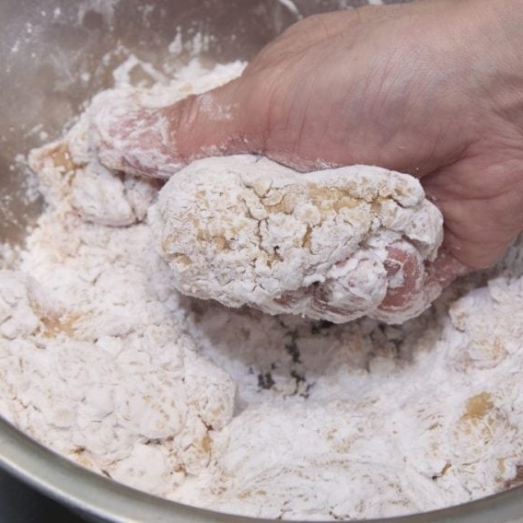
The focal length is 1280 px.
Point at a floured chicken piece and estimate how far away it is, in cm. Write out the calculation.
Pixel: (300, 238)
Edge pixels: (148, 216), (433, 255)
Size in the image = sqrt((433 - 148)^2 + (255 - 216)^2) = 288 px
Physical size: about 8.0 cm
Depth = focal length * physical size / size in the image = 1280 * 8.0 / 288 = 35.6 cm
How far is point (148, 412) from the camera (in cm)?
36.8
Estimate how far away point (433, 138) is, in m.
0.369
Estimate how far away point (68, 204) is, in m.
0.416
